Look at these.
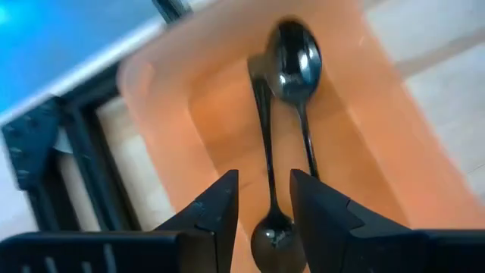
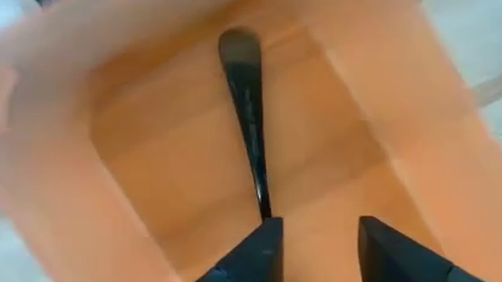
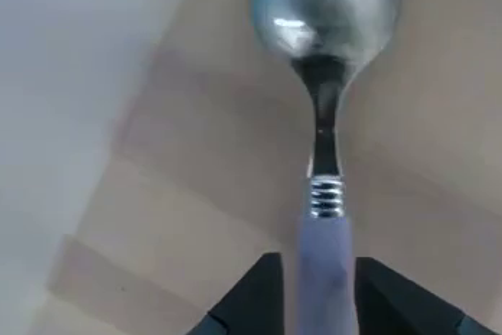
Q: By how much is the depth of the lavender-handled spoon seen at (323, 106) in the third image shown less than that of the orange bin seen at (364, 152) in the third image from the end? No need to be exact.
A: 6 centimetres.
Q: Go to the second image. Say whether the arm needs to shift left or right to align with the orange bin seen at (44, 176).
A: Left.
